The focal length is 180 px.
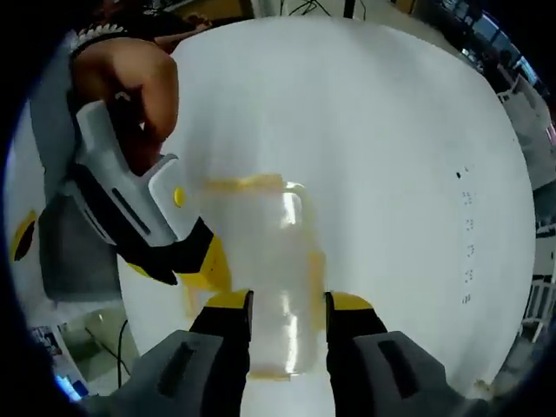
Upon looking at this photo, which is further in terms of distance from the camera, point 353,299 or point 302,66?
point 302,66

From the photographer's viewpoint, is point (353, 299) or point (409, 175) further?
point (409, 175)

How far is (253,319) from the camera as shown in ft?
0.640

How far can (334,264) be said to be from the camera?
0.198 m

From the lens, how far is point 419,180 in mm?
204

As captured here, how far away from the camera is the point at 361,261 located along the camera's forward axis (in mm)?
196

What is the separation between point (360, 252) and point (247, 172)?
0.167 meters

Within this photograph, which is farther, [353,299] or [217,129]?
[217,129]

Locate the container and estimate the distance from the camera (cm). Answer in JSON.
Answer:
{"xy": [261, 261], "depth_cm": 20.4}

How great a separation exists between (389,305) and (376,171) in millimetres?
173

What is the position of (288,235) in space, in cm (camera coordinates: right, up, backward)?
(0.4, -2.8, -20.6)

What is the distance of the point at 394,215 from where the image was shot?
0.657 ft

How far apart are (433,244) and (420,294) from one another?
0.236 ft

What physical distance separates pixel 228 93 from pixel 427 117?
34.4 centimetres

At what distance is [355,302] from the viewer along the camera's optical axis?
0.289 feet

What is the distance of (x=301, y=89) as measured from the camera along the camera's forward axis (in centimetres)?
23.4

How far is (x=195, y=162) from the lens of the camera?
0.228 meters

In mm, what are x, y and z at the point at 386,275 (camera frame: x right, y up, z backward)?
(123, -79, -191)
